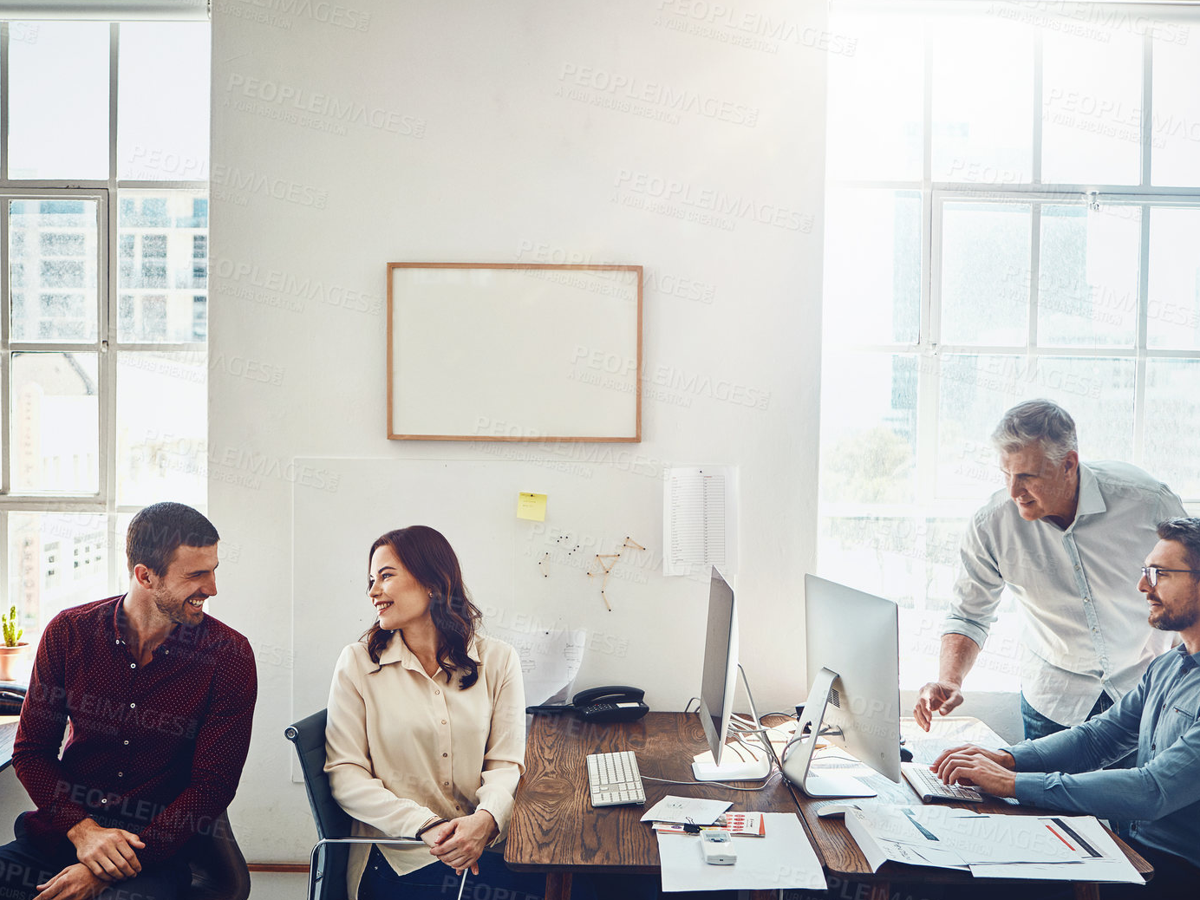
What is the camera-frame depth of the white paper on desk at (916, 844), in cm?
183.5
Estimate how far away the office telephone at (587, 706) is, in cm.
270.7
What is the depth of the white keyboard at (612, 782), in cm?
216.6
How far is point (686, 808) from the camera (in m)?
2.00
